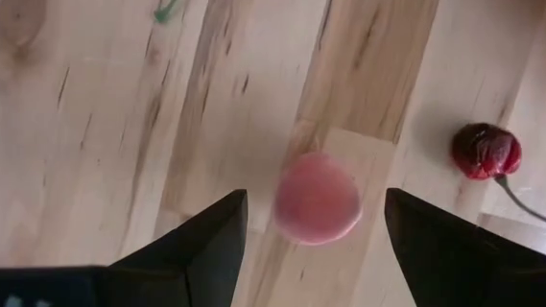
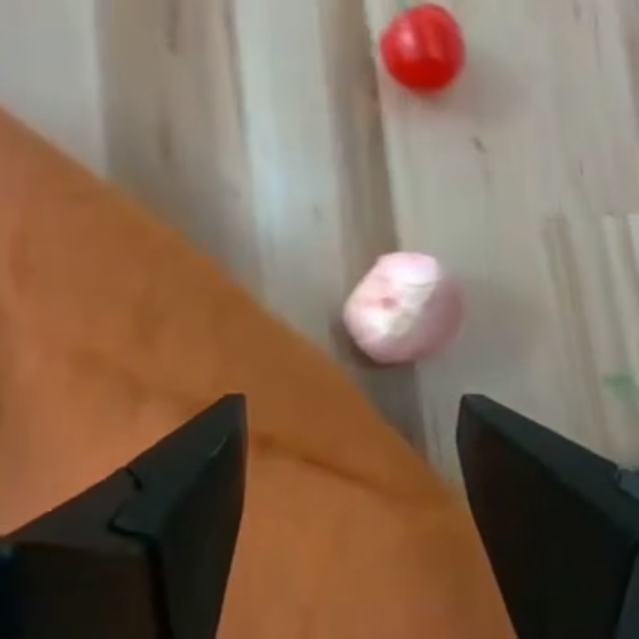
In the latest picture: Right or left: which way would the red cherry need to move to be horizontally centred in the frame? left
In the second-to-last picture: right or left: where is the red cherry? right
